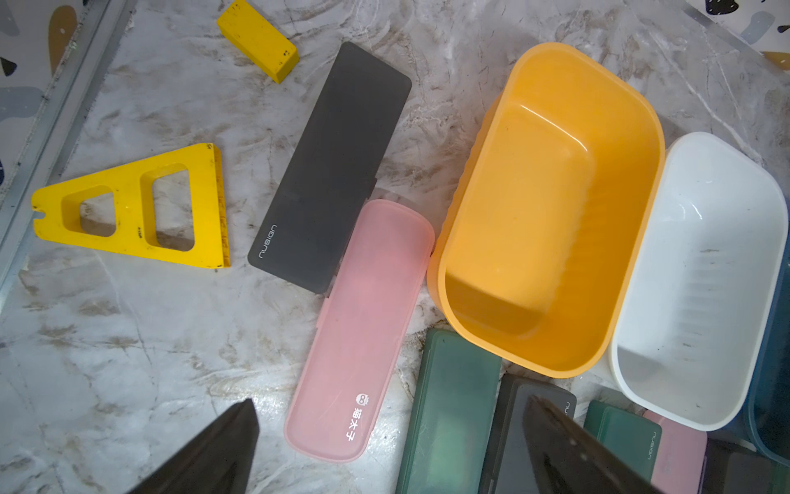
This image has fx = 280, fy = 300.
The off-center distance of the yellow rectangular block at column 245, row 28 from the gripper centerline is 12.2 cm left.
Getting the TCP in line with the black case at column 327, row 184 takes 5.3 cm left and 3.4 cm up.
From the end effector fingertips to the yellow triangle at column 127, row 180 it is 25.6 cm.
Measured along the approach axis, the fingertips are short of the black case at column 327, row 184 by 17.0 cm.
From the look of it, the yellow rectangular block at column 245, row 28 is 23.2 cm from the camera.
